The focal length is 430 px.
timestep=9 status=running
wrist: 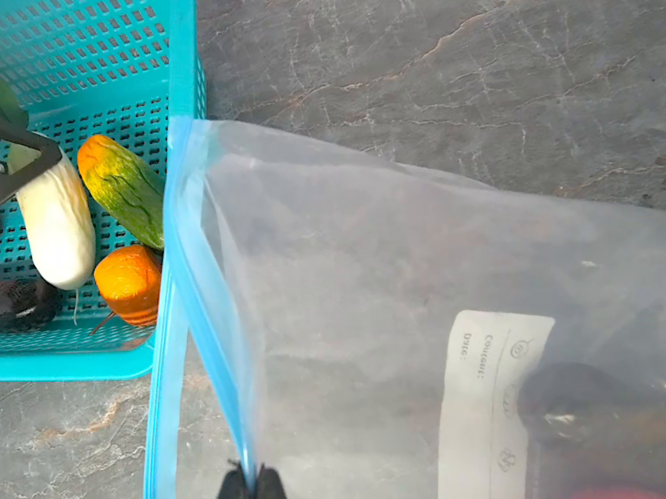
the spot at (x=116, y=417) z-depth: 0.305 meters
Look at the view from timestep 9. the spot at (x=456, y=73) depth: 0.316 meters
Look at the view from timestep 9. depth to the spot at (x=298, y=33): 0.343 meters
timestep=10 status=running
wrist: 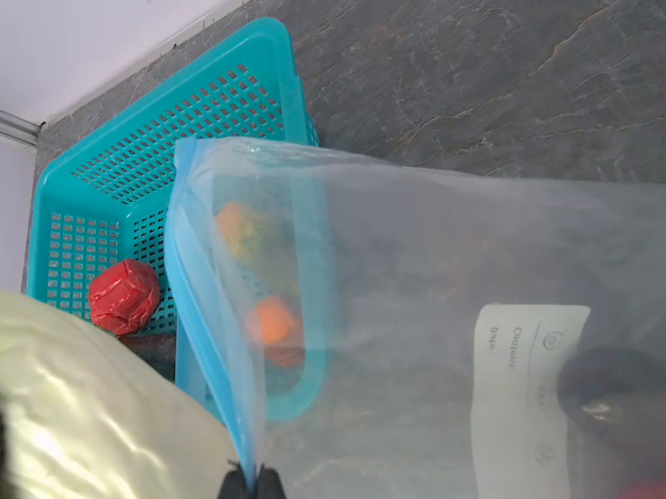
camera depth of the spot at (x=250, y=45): 0.323 meters
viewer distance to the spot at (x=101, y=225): 0.476 meters
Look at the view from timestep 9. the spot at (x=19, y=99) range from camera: 0.354 meters
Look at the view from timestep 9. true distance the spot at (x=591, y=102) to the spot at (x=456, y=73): 0.079 meters
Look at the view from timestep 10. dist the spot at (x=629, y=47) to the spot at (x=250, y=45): 0.242 meters
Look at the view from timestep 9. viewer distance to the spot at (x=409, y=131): 0.314 meters
